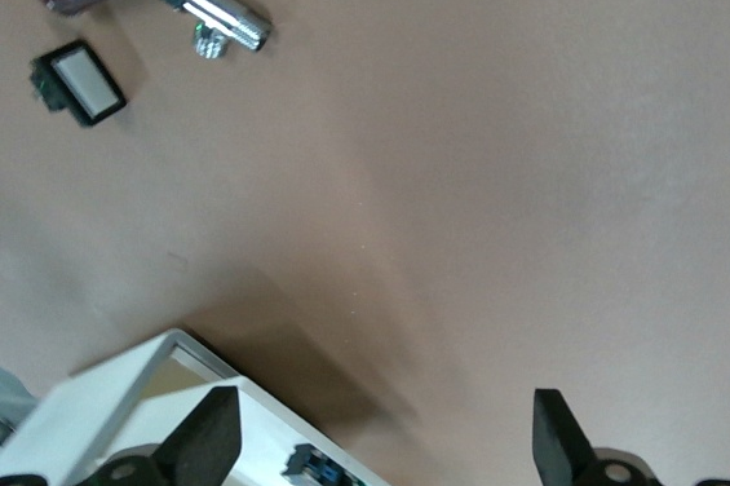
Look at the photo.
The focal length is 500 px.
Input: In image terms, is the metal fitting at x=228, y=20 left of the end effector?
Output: yes
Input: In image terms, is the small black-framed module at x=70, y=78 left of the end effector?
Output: yes
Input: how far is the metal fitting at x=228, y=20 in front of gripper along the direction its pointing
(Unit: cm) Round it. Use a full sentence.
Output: To be level with the metal fitting at x=228, y=20, the gripper must still advance 13 cm.
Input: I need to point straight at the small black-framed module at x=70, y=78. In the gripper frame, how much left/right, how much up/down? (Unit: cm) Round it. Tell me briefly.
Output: The gripper should go 22 cm left and 15 cm up.
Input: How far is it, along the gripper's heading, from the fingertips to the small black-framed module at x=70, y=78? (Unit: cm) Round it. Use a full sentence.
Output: Counting only the direction the gripper points, the small black-framed module at x=70, y=78 is ahead of the jaw tips by 18 cm.
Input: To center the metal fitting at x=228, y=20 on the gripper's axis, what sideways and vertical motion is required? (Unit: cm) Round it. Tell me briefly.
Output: Move 10 cm left and 17 cm up.
